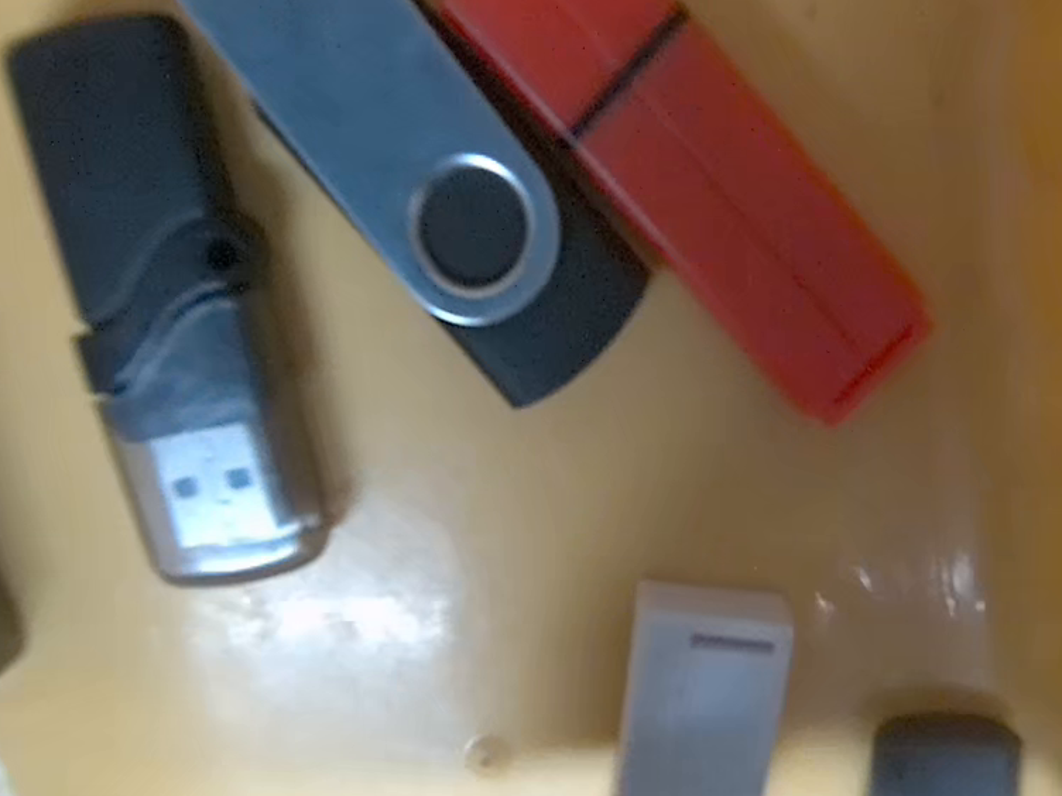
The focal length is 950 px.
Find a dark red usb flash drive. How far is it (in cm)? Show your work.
Pixel: (561, 9)
Opposite edges: (620, 212), (753, 93)
Apparent size = √((753 - 620)² + (212 - 93)²) = 178 px
Physical size ≈ 1.6 cm
Distance from the camera = focal length × physical size / apparent size = 950 × 1.6 / 178 = 8.5 cm
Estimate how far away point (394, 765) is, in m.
0.120
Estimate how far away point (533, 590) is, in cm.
11.3
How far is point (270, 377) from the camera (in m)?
0.099
